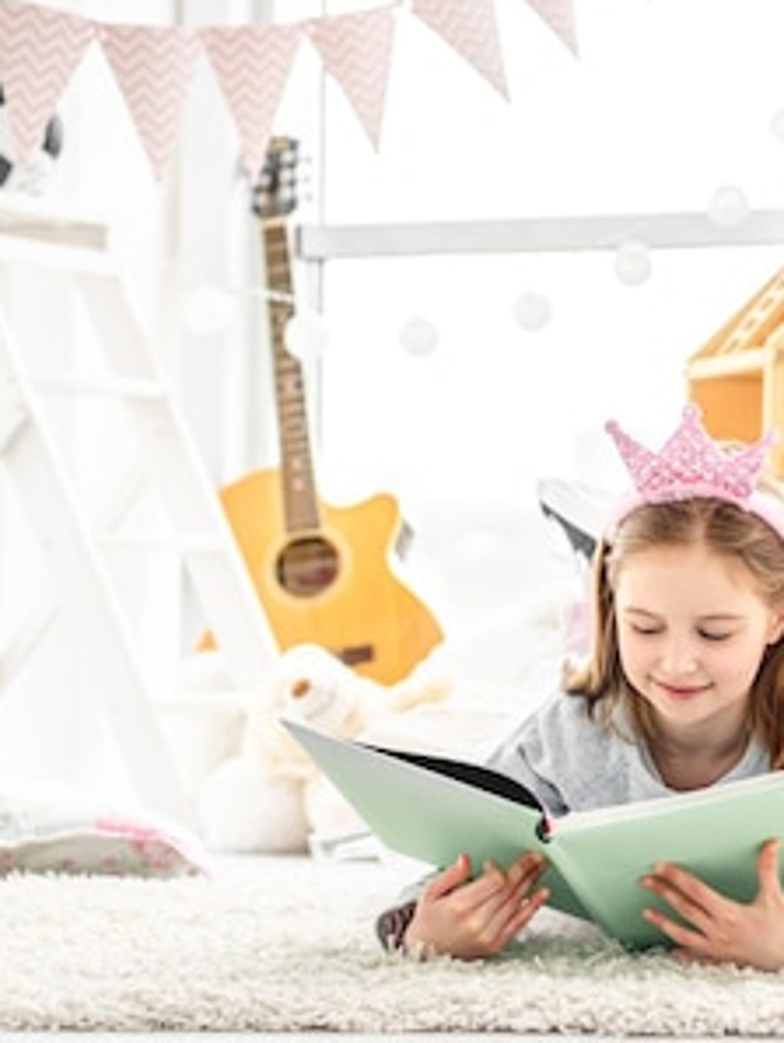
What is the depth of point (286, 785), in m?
3.654
